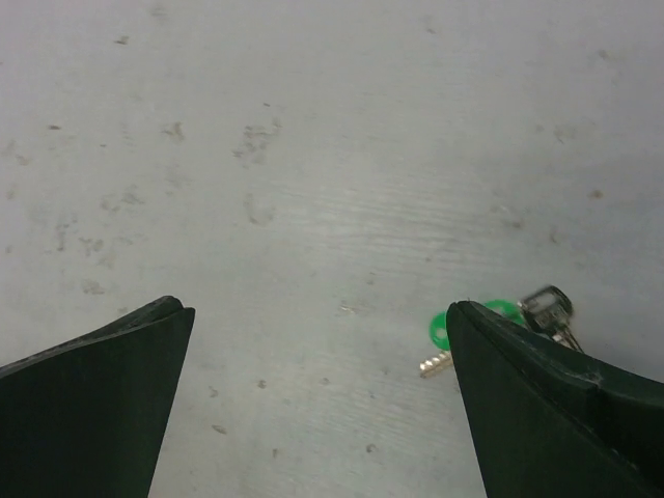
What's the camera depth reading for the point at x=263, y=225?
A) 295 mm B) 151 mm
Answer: A
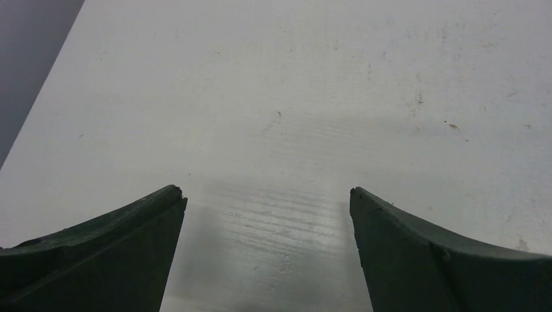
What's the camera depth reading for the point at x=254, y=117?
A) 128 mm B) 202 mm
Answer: B
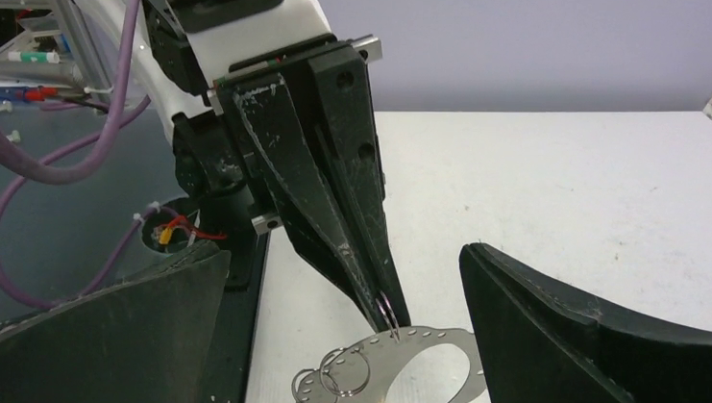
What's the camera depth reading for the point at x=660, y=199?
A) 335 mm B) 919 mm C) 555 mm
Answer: C
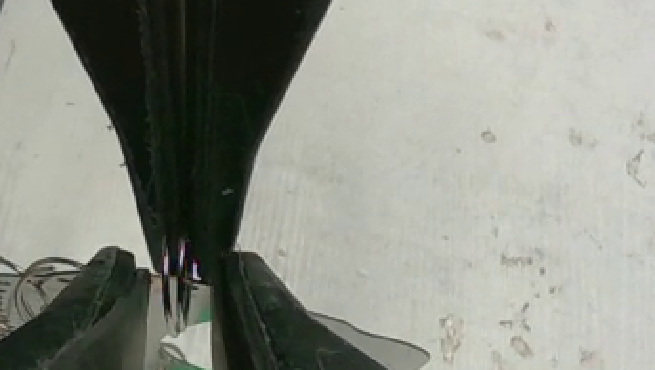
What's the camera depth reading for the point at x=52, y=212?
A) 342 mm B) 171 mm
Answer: A
